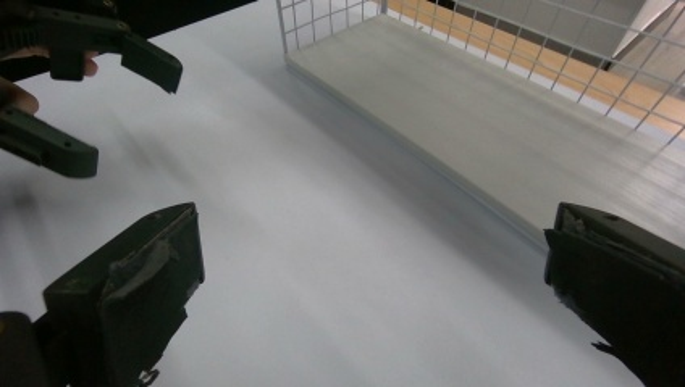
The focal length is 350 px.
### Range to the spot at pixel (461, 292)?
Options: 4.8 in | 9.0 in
9.0 in

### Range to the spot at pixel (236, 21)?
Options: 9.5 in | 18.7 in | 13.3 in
18.7 in

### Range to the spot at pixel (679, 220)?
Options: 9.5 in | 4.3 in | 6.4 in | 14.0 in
9.5 in

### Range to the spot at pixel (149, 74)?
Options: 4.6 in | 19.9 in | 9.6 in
9.6 in

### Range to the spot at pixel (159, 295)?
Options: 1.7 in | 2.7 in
2.7 in

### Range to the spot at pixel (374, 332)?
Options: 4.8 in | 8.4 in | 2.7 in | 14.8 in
8.4 in

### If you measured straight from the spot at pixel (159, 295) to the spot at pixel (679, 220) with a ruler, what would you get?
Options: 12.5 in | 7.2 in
12.5 in

